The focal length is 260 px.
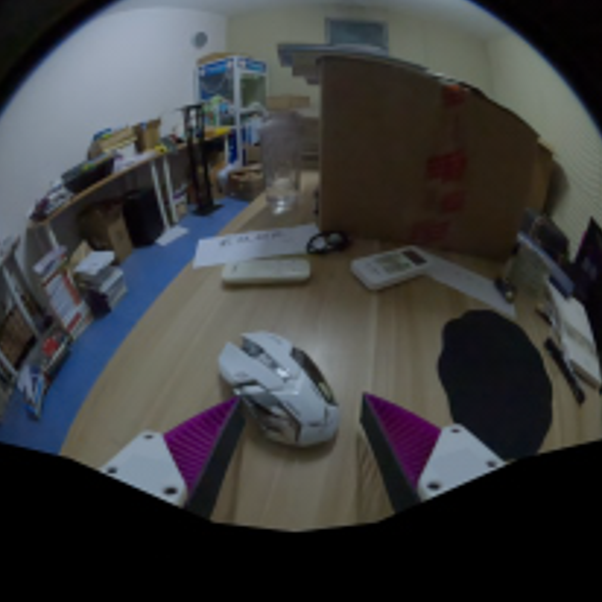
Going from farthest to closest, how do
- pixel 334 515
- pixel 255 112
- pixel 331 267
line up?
pixel 255 112
pixel 331 267
pixel 334 515

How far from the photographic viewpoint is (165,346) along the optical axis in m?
0.255

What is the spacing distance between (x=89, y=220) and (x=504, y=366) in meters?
2.298

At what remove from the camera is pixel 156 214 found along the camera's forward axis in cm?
183.5

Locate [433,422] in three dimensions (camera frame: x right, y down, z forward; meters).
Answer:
(0.122, 0.111, 0.191)

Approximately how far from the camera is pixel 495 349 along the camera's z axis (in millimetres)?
243

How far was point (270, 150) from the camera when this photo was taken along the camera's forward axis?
419 millimetres

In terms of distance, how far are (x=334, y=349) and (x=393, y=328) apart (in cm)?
7.5

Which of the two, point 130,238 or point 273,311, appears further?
point 130,238

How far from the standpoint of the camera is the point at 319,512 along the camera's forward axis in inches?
5.48

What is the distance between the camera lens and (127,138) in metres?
1.433

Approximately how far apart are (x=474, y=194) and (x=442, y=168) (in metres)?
0.078

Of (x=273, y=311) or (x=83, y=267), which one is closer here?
(x=273, y=311)

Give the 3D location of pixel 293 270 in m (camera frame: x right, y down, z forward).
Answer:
(-0.010, -0.041, 0.336)

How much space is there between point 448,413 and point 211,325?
0.880 feet

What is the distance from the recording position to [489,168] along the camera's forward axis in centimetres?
28.5

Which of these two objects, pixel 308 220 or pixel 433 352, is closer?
pixel 433 352

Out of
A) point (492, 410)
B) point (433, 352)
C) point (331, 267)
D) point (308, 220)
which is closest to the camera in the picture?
point (492, 410)

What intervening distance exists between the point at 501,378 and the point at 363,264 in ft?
0.778

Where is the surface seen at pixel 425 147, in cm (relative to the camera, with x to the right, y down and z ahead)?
(18.6, -22.7, 29.5)

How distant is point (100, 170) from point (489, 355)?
6.902ft

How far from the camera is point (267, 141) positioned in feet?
1.340

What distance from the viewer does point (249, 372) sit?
7.76 inches
